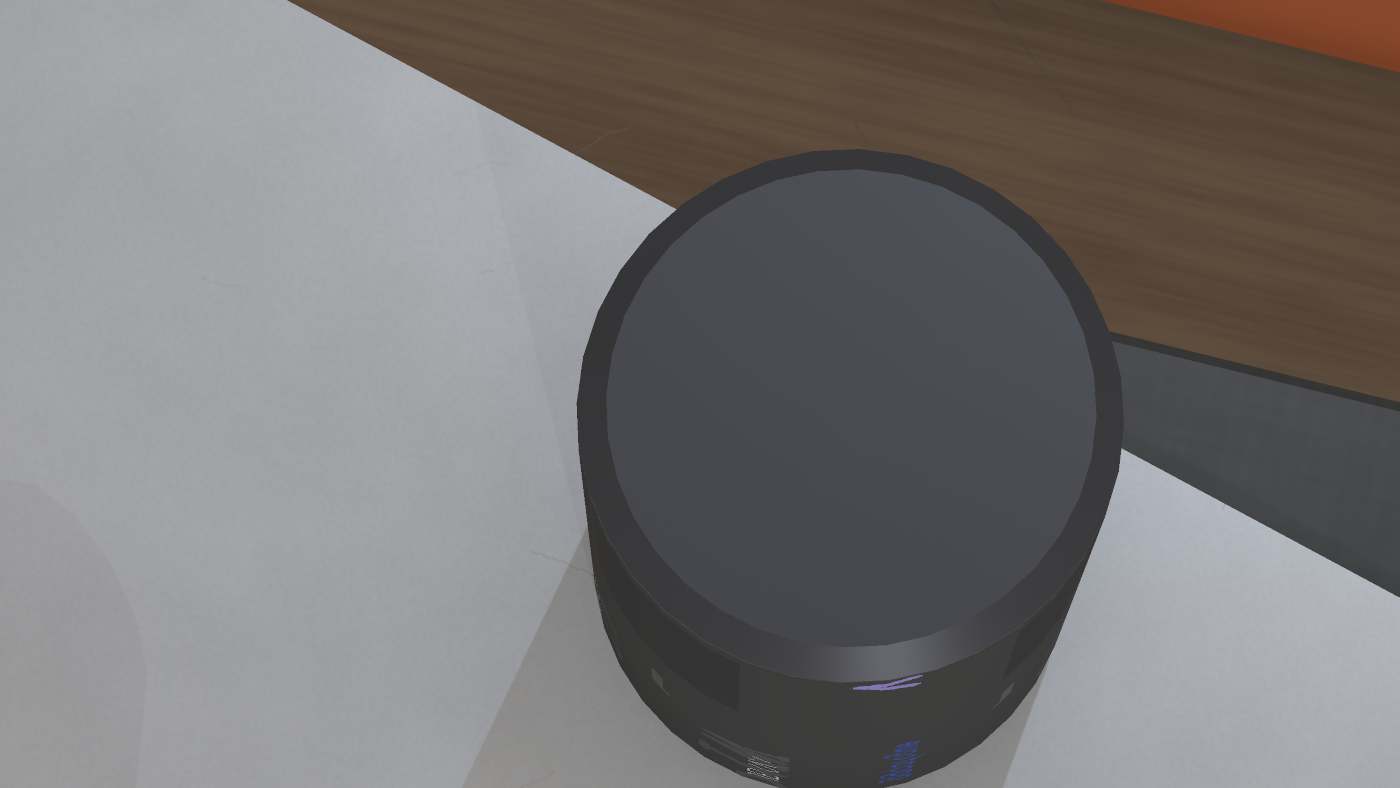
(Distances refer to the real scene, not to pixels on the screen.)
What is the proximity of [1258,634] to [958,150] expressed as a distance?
87.4 centimetres

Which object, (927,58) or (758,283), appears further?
(927,58)

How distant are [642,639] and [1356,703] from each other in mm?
127

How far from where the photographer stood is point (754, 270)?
2.190 feet

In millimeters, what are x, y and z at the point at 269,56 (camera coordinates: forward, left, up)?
(789, 69, 54)

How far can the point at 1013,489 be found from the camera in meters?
0.661

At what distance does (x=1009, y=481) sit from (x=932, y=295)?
28 millimetres

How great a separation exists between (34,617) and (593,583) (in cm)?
8.7

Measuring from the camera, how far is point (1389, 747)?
76.4 centimetres

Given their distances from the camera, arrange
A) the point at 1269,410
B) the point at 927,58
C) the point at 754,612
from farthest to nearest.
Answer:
the point at 927,58 > the point at 1269,410 > the point at 754,612

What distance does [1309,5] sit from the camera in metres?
1.598

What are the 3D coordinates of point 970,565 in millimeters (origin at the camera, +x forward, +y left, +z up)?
(658, -36, -23)

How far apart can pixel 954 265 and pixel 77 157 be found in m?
0.179

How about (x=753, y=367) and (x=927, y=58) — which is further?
(x=927, y=58)

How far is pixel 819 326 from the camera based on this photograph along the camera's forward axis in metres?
0.666

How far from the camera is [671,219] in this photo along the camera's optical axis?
673 millimetres

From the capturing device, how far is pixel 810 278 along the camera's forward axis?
2.189ft

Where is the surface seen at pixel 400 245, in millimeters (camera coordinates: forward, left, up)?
(782, 47, 24)

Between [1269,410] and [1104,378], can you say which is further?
[1269,410]

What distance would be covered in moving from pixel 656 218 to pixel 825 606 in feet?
0.459

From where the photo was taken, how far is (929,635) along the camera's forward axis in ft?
2.153

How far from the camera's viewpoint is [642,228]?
0.783 m

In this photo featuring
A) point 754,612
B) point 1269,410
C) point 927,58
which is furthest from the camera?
point 927,58
